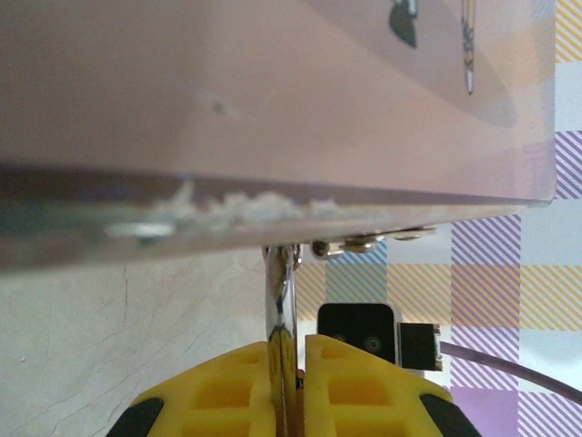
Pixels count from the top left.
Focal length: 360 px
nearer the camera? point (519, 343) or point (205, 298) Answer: Of point (519, 343) and point (205, 298), the lower depth value goes to point (205, 298).
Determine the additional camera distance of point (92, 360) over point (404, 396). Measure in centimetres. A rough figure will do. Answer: Measured from the camera, point (92, 360) sits behind point (404, 396) by 10 cm.
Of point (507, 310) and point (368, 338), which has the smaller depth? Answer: In the depth comparison of point (507, 310) and point (368, 338), the closer one is point (368, 338).
